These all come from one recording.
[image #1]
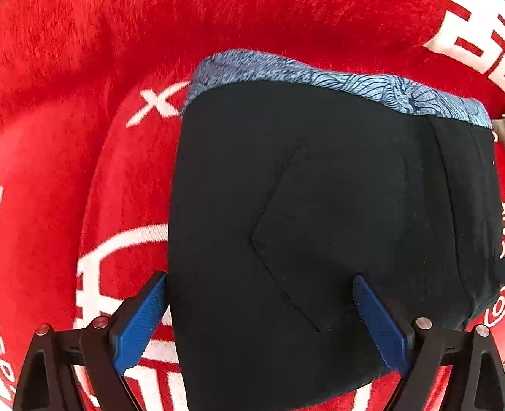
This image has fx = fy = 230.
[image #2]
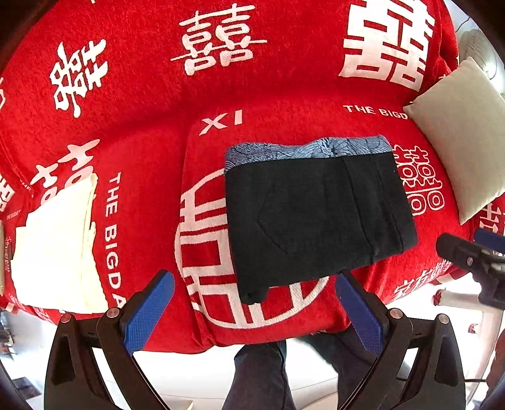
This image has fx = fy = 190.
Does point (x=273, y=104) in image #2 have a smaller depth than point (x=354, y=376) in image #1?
nope
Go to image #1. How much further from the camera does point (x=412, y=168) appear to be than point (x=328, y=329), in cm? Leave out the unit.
2.6
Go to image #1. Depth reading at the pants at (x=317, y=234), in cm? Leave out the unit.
10.6
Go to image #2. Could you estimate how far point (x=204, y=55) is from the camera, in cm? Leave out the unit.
28.2
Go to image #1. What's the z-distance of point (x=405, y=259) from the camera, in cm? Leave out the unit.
10.6
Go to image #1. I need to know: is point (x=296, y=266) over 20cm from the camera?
nope
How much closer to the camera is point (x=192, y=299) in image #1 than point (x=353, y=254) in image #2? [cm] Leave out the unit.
13.2
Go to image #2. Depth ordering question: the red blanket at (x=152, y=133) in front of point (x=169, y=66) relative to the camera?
nope
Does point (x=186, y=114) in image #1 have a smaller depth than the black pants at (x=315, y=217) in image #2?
yep
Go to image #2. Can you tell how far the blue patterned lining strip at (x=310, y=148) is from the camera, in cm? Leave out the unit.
26.5
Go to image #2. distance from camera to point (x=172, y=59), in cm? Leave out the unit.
27.3
